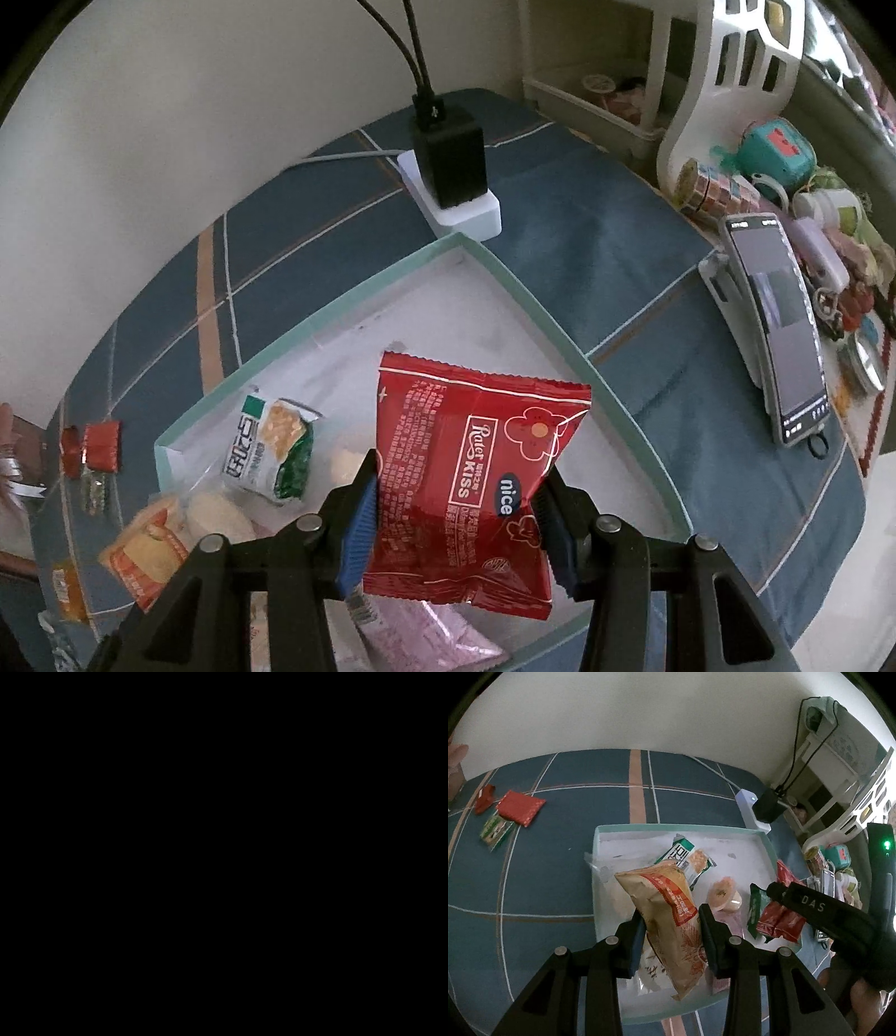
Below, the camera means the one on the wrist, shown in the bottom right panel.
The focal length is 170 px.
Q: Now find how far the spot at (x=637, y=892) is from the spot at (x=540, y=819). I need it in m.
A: 0.235 m
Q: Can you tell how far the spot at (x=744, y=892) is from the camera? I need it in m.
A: 0.249 m
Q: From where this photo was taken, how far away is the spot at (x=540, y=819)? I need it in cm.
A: 20.8 cm
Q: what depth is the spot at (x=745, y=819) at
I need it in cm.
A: 33.2 cm
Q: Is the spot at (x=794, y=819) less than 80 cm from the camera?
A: yes
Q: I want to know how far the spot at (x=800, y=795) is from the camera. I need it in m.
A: 0.595 m
